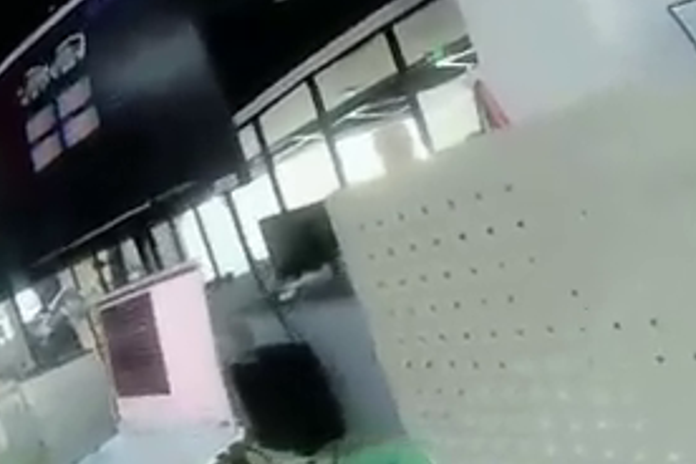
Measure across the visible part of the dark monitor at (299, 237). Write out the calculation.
Physical span: about 36.4 cm
Edge pixels: (291, 213), (310, 270)
Apparent span = sqrt((310 - 291)^2 + (270 - 213)^2) = 60 px
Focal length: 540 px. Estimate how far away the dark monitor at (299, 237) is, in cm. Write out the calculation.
Depth = focal length * physical span / apparent span = 540 * 36.4 / 60 = 327.6 cm
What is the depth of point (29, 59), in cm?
61.0
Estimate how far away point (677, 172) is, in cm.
26.5
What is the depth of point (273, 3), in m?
3.356
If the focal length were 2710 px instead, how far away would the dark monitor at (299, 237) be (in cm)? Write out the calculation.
Depth = focal length * physical span / apparent span = 2710 * 36.4 / 60 = 1644.1 cm
